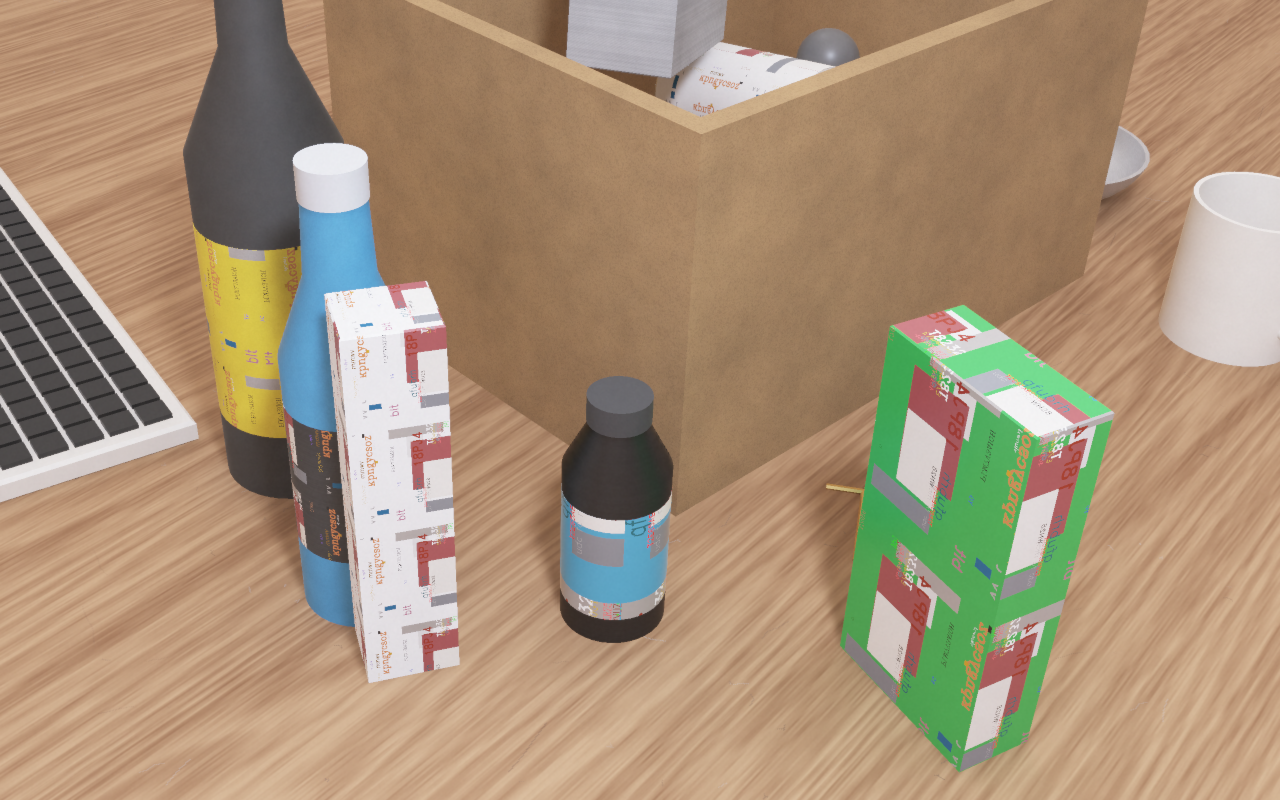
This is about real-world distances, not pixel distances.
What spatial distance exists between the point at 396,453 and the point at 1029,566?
261 millimetres

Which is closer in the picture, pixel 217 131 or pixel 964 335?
pixel 964 335

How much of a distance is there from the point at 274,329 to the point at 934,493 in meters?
0.332

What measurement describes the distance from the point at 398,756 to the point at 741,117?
325 mm

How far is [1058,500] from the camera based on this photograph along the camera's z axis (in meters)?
0.581

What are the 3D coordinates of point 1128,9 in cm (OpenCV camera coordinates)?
(29.7, -23.7, 90.8)

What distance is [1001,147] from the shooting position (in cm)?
87.1

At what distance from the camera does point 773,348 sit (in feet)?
2.596

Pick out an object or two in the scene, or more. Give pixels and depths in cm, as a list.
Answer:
- box (396, 475): 62.5 cm

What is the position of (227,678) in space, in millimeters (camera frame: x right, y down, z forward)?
(-189, 128, 685)

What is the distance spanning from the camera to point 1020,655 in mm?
628

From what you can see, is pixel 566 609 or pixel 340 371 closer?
pixel 340 371

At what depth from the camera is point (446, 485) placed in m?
0.636

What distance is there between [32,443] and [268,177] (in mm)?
225

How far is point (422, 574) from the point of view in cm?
65.9

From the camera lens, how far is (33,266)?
95.2cm

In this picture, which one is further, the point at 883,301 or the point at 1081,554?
the point at 883,301

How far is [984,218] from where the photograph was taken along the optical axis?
2.933 feet
